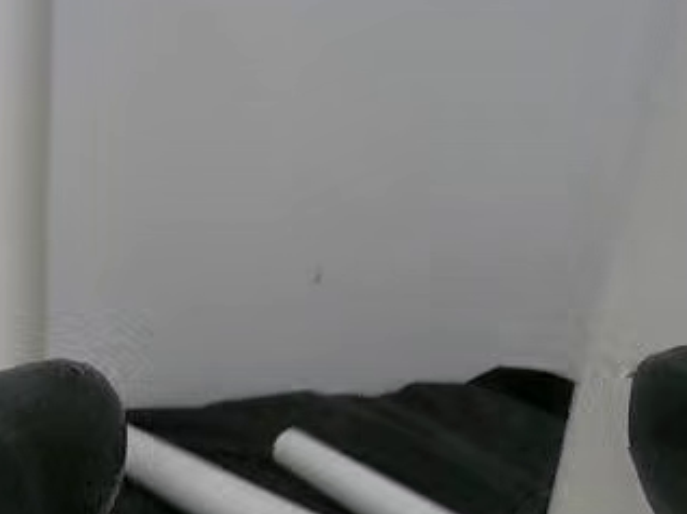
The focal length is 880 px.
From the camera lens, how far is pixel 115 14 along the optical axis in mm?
535

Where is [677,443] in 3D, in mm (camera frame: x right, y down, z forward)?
(34, 19, 89)

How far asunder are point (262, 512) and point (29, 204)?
0.22 meters

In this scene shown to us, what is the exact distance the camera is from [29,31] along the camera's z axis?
1.500 feet

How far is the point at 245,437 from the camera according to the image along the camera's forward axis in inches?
22.99

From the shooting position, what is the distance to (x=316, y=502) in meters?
0.50

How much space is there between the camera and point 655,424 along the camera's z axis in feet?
0.31

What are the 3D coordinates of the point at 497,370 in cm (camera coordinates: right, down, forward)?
(13.7, 10.1, 77.6)

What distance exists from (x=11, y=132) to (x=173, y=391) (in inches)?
8.81

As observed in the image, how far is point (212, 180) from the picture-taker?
1.961ft

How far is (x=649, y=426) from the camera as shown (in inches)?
3.77

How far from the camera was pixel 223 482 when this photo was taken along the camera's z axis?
1.456 ft

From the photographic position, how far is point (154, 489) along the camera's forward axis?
0.47m

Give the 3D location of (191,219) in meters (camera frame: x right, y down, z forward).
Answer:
(-0.103, -0.025, 0.593)
